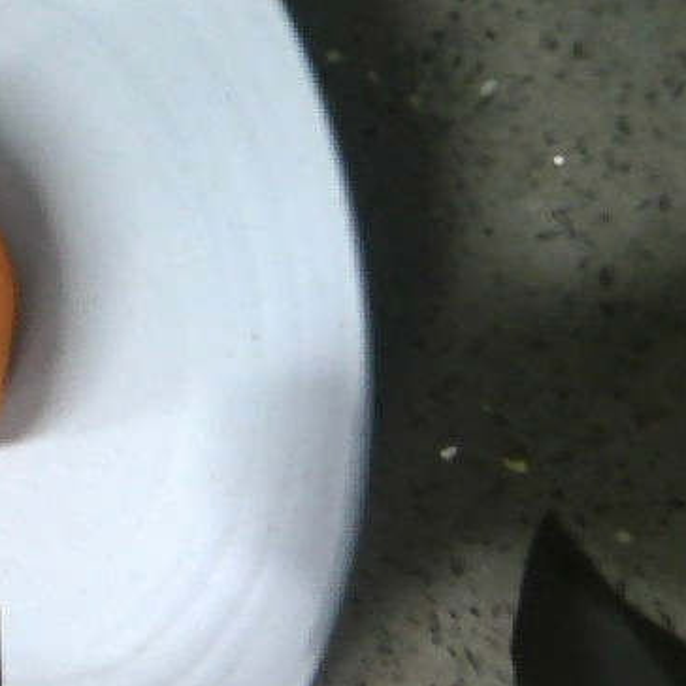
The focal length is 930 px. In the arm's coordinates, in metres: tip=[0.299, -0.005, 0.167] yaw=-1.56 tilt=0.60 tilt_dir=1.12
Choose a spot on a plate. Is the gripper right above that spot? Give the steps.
Plate: pixel (181, 421)
Going straight down, the gripper lands at: (353, 573)
Error right in the picture ≈ -0.046 m
Error up in the picture ≈ 0.017 m
Picture right, in the arm's axes = (cos(yaw), sin(yaw)) = (cos(-1.56), sin(-1.56)) = (0.011, -1.000)
Picture up, in the arm's axes = (-sin(yaw), cos(yaw)) = (1.000, 0.011)
Move = error right * picture right + error up * picture up = -0.046 * (0.011, -1.000) + 0.017 * (1.000, 0.011) = (0.016, 0.046) m
Goal = tip + move = (0.299, -0.005) + (0.016, 0.046) = (0.315, 0.041) m
Distance to move = sqrt(0.016^2 + 0.046^2) = 0.049 m
Lined up (within 0.02 m)? 0.049 >= 0.02, so no
